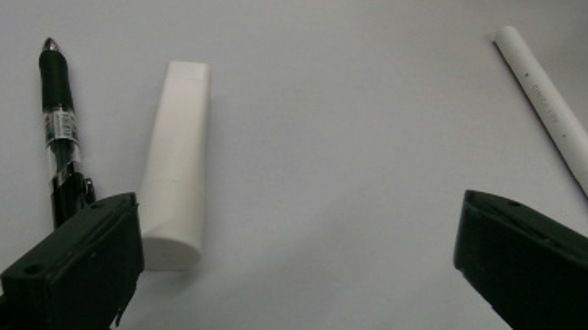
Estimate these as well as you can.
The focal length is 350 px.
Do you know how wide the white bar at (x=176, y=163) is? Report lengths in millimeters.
20 mm, roughly.

